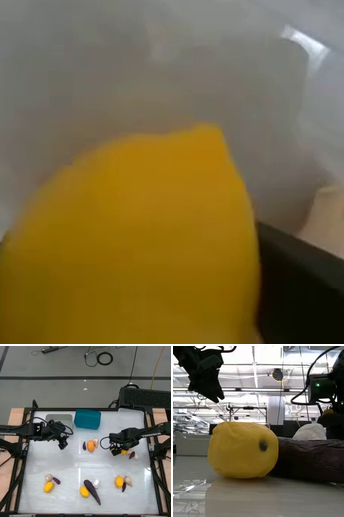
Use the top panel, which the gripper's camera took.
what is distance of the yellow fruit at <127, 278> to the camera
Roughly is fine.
approximately 9 centimetres
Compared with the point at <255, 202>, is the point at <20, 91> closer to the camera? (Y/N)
Y
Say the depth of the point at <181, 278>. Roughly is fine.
approximately 9 centimetres
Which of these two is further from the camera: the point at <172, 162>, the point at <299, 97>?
the point at <299, 97>
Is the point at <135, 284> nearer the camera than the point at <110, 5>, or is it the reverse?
the point at <135, 284>
